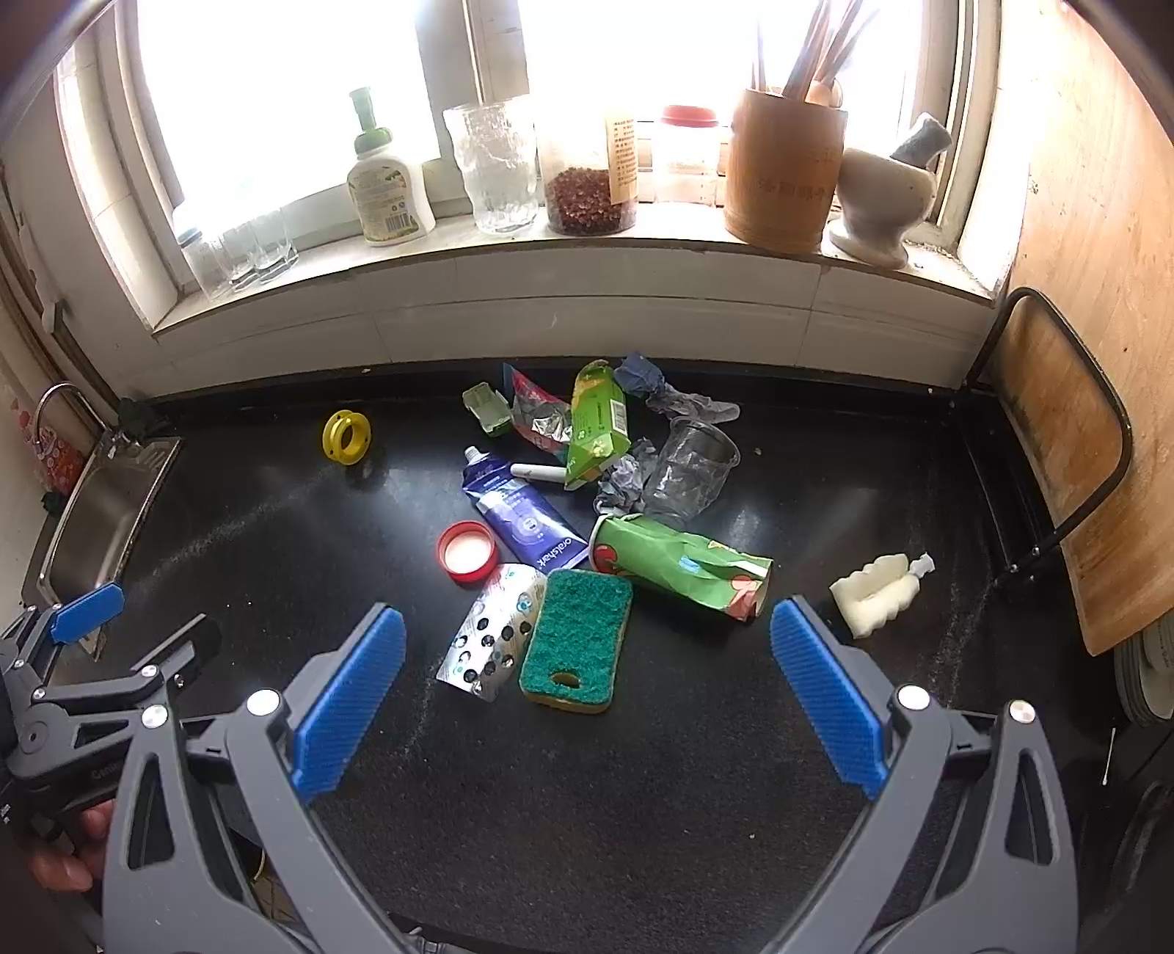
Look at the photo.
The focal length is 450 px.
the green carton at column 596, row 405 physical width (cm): 5
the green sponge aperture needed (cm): 6
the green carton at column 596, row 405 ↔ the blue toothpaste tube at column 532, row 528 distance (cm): 12
